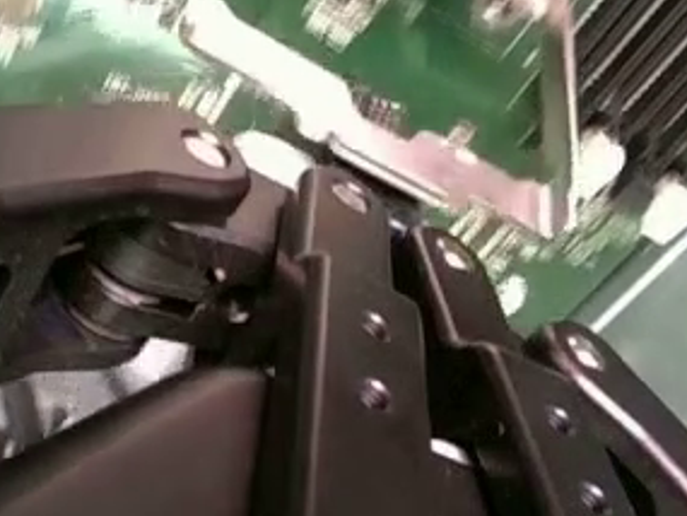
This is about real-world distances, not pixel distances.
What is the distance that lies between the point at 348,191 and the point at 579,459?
5.4cm

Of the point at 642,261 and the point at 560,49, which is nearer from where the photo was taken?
the point at 560,49

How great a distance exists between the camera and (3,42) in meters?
0.180

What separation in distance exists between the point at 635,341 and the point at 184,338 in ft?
0.410

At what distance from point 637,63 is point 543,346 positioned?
0.274 ft

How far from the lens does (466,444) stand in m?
0.104

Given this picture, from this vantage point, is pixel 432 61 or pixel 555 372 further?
pixel 432 61

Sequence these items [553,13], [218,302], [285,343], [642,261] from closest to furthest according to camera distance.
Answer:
[285,343], [218,302], [553,13], [642,261]

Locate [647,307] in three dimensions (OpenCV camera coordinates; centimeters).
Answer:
(6.6, 1.1, 21.4)

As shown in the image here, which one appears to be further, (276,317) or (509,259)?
(509,259)

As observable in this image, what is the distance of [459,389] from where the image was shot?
0.362ft

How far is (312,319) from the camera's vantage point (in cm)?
9.6

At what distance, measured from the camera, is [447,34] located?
0.187 metres

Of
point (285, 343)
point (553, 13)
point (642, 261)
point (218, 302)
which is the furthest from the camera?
point (642, 261)

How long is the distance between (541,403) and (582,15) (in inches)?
4.18

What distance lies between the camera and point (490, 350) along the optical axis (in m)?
0.110

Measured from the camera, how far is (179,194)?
0.110 m

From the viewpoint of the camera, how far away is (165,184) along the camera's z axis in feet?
0.354

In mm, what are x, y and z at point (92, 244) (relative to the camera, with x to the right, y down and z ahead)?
(-30, -2, 112)

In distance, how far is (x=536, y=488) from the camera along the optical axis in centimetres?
9.1

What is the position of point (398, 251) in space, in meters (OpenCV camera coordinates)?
(0.008, -0.001, 0.136)

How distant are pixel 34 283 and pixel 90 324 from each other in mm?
12
